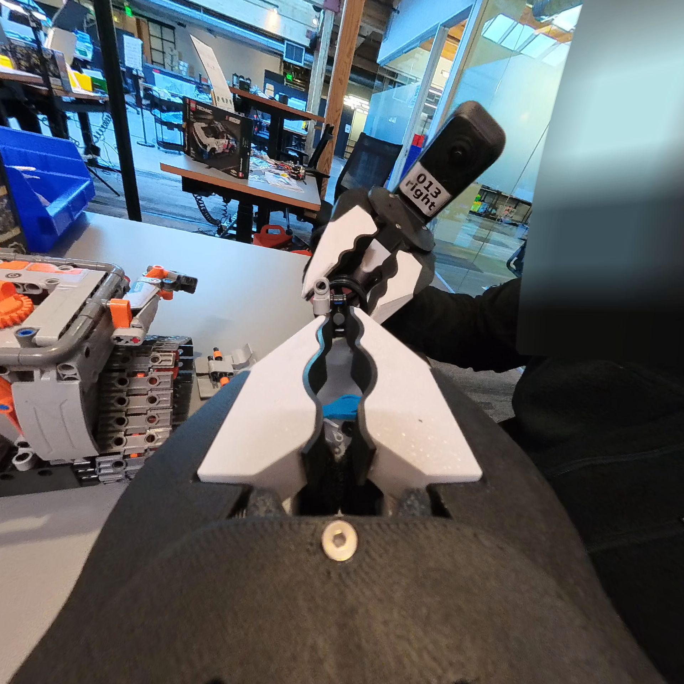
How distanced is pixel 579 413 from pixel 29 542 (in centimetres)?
39.8

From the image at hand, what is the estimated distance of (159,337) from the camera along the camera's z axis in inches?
9.36

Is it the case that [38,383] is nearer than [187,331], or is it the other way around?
[38,383]

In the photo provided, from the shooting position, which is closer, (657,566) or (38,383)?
(38,383)

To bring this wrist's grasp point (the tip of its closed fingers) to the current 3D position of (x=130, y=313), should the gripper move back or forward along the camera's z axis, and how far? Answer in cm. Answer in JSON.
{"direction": "forward", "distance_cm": 2.0}

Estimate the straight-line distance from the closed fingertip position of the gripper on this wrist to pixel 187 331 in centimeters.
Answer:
25.1

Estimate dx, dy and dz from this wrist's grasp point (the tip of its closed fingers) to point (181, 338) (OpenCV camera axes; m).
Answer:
(-0.137, 0.012, 0.093)

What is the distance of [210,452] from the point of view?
2.68 inches

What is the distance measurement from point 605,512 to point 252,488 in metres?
0.25

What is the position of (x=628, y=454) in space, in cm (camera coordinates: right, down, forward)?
(20.4, 8.0, 20.5)

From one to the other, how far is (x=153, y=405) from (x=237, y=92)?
262.8 cm

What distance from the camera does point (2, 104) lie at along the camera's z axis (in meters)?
2.01

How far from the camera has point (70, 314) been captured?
0.15 metres

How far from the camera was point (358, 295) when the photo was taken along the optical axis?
0.17 m

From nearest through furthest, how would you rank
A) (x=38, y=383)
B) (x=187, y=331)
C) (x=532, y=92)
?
(x=38, y=383)
(x=187, y=331)
(x=532, y=92)

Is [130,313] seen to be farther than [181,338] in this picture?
No

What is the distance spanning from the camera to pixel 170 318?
340 mm

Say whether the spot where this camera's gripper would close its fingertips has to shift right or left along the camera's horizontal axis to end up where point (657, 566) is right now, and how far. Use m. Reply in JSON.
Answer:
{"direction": "right", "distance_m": 0.180}

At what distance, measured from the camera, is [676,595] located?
0.505 ft

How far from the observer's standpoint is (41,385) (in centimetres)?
13.2

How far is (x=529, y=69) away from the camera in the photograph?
2553 mm

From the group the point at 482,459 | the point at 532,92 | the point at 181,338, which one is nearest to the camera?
the point at 482,459

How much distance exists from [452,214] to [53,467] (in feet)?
15.14

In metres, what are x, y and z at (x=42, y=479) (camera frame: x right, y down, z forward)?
(-0.171, 0.079, 0.164)

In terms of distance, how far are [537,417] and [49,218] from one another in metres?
0.60

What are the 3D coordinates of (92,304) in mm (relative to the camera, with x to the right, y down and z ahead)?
(-136, -20, 156)

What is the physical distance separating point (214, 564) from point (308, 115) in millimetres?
2655
